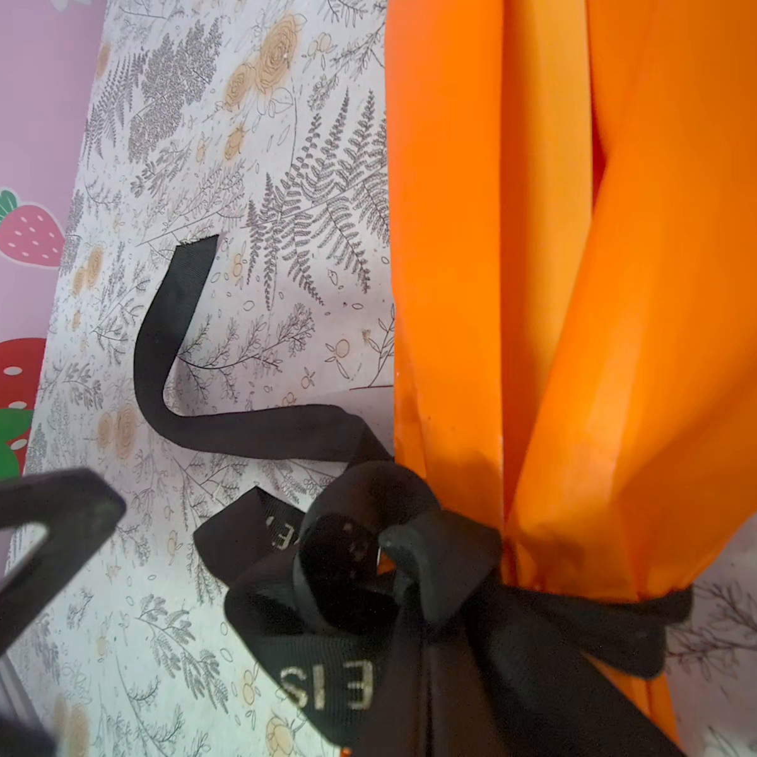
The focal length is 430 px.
claw tip to the black lettered ribbon @ (329, 675) distance (inches): 1.2
